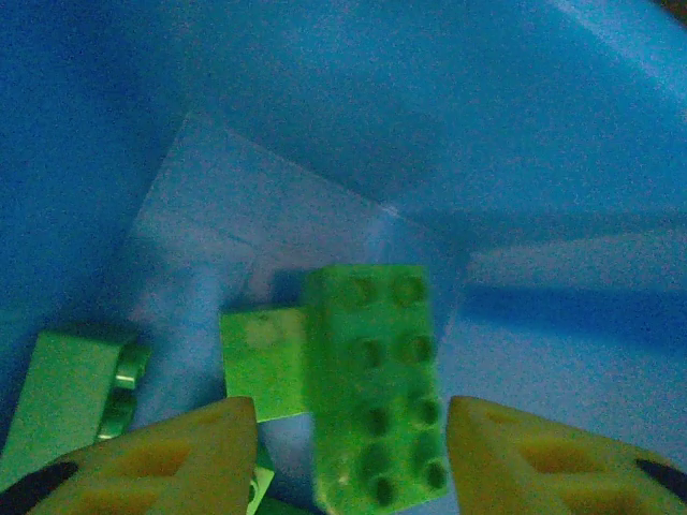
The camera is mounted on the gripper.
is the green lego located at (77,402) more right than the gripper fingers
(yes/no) no
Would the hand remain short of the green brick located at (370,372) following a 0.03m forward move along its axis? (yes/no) no
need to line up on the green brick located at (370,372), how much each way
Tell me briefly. Approximately 0.005m right and 0.000m up.
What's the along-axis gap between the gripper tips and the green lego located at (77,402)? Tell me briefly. Still 0.010m.
